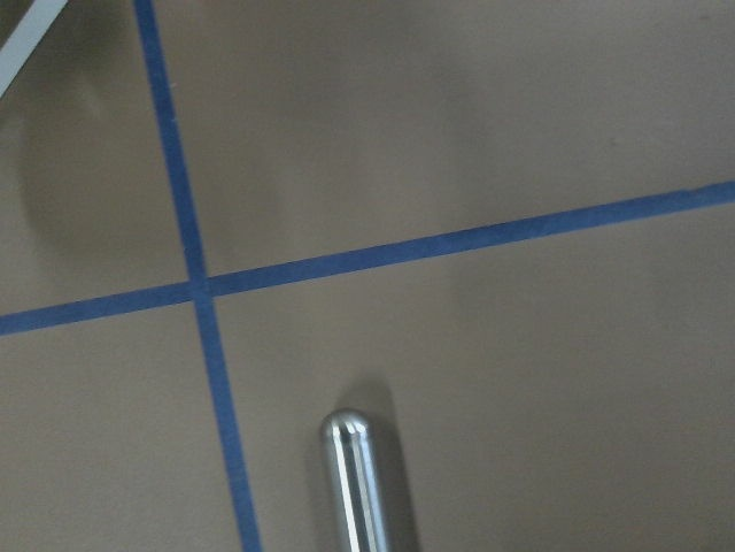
Question: Quick one: depth of the surface at (x=160, y=419) in mm?
Answer: 258mm

Question: In the actual world, the surface at (x=142, y=98) is how far from the surface at (x=160, y=419) in mm?
Answer: 156mm

Question: What's the camera's distance to the surface at (x=142, y=98) in mm?
Answer: 260mm

Question: Can you tell how far the surface at (x=255, y=73) is from the camera in mm?
Answer: 257mm

